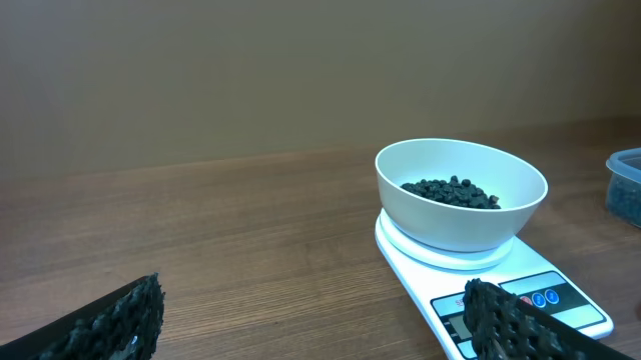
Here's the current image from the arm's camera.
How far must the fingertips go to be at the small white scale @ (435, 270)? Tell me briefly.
251 mm.
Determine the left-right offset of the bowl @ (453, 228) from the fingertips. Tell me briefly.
That's 116 mm to the right.
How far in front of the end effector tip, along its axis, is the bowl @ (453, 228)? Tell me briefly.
Close to 166 mm.
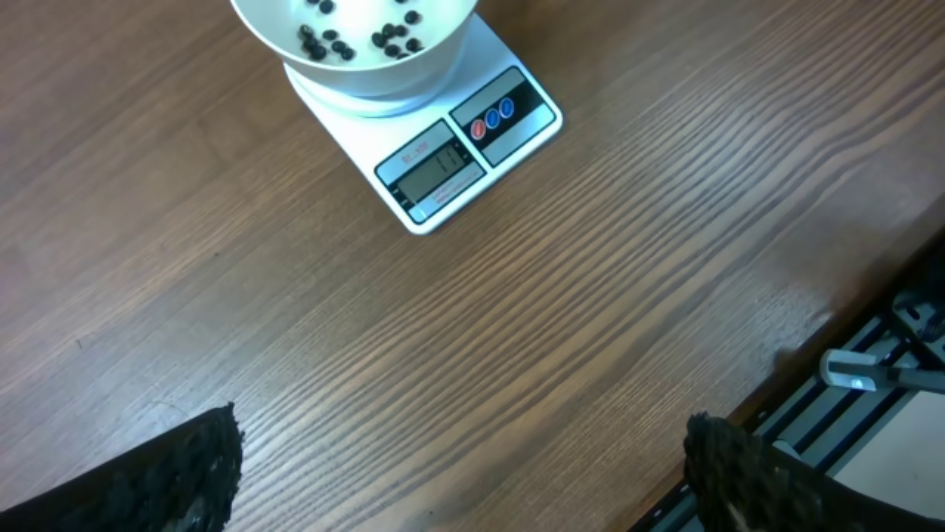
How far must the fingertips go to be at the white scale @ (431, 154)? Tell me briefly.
294 mm.
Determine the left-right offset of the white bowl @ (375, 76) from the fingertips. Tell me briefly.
That's 60 mm to the left.
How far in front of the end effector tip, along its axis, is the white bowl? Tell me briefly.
Close to 243 mm.
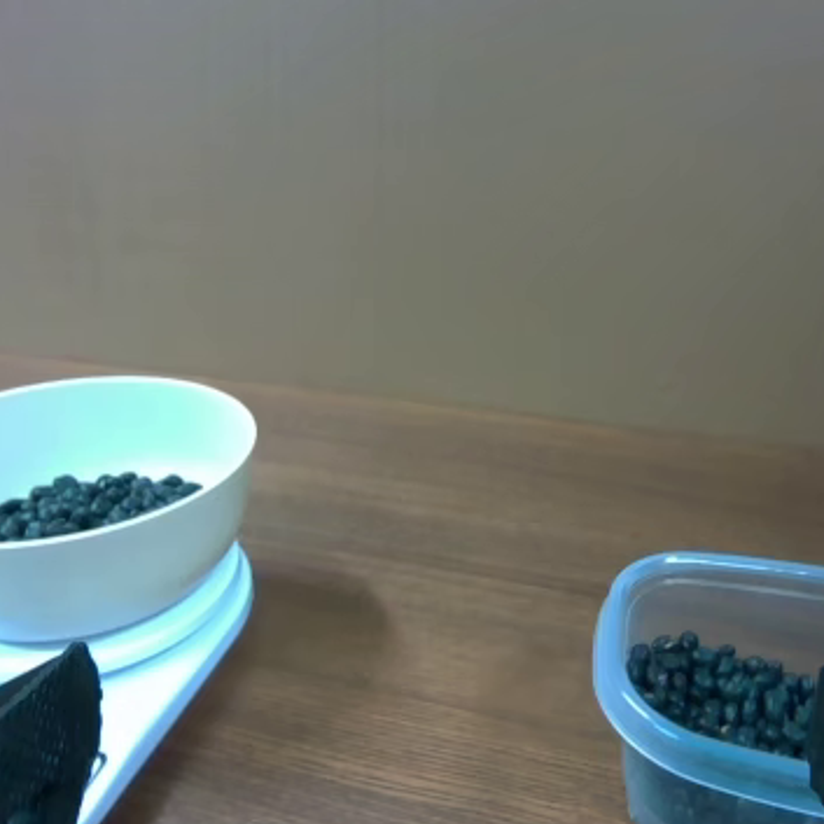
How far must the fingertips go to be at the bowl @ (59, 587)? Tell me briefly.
249 mm.
